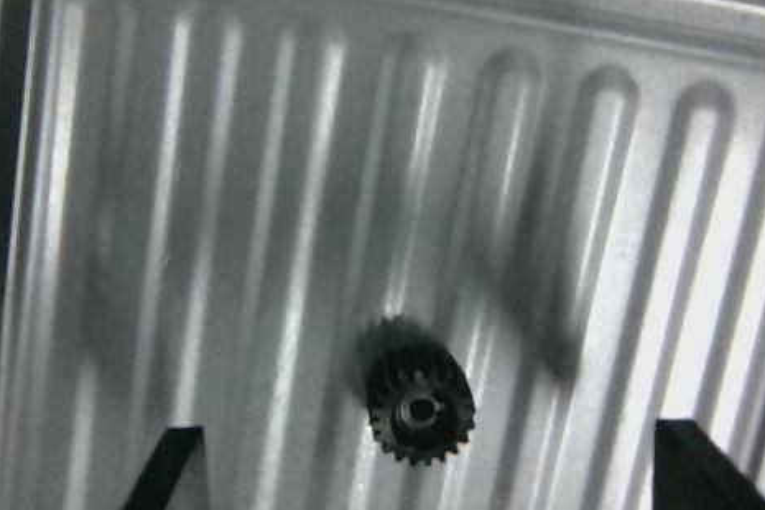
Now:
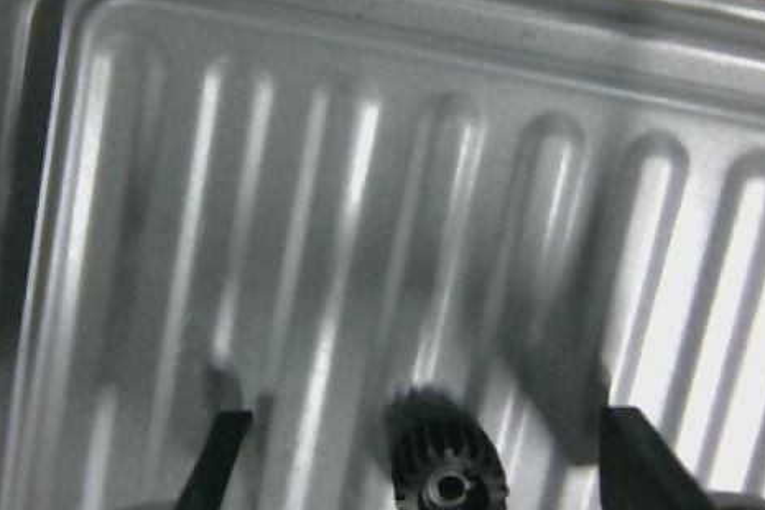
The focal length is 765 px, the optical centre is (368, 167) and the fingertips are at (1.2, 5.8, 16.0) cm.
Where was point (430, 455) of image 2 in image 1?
[401, 377]
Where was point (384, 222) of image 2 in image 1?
[352, 160]
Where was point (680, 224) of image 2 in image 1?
[632, 154]
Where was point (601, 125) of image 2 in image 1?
[555, 61]
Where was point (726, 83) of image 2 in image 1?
[673, 17]
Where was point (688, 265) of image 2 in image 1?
[641, 193]
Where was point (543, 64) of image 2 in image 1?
[499, 3]
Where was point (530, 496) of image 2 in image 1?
[498, 418]
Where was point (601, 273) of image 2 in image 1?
[559, 203]
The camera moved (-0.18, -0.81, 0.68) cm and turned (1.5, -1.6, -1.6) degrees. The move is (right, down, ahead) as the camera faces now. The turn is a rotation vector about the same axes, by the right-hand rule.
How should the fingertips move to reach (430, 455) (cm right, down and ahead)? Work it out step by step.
Match in image 1: (401, 377)
Lens distortion: small
Without the rotation = (401, 377) rotated by (-1.5, 1.6, 1.6) degrees = (417, 400)
Disparity in y = 400 - 455 = -55 px
Pixels from centre = 400 - 167 = 233 px
Depth = (focal length * move down - pixels from centre * move ahead) / disparity = (765 * (-0.81) - 233 * 0.68) / (-55) = (-619.65 - 158.44) / (-55) = -778.09 / (-55) = 14.1 cm
Right of the camera = (x - centre x) * depth / focal length = (430 - 368) * 14.1 / 765 = 1.1 cm
Down from the camera = (y - centre y) * depth / focal length = (455 - 167) * 14.1 / 765 = 5.3 cm
From the fingertips = (right, down, depth) - fingertips = (1.1, 5.3, 14.1) - (1.2, 5.8, 16.0) = (-0.1, -0.5, -1.9) cm
Between the fingers? yes
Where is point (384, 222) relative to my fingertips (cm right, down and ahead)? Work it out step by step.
Match in image 1: (352, 160)
Lens distortion: small
Without the rotation = (352, 160) rotated by (-1.5, 1.6, 1.6) degrees = (373, 180)
Disparity in y = 180 - 222 = -42 px
Pixels from centre = 180 - 167 = 13 px
Depth = (focal length * move down - pixels from centre * move ahead) / disparity = (765 * (-0.81) - 13 * 0.68) / (-42) = (-619.65 - 8.84) / (-42) = -628.49 / (-42) = 15.0 cm
Right of the camera = (x - centre x) * depth / focal length = (384 - 368) * 15.0 / 765 = 0.3 cm
Down from the camera = (y - centre y) * depth / focal length = (222 - 167) * 15.0 / 765 = 1.1 cm
From the fingertips = (right, down, depth) - fingertips = (0.3, 1.1, 15.0) - (1.2, 5.8, 16.0) = (-0.9, -4.7, -1.0) cm
Between the fingers? no
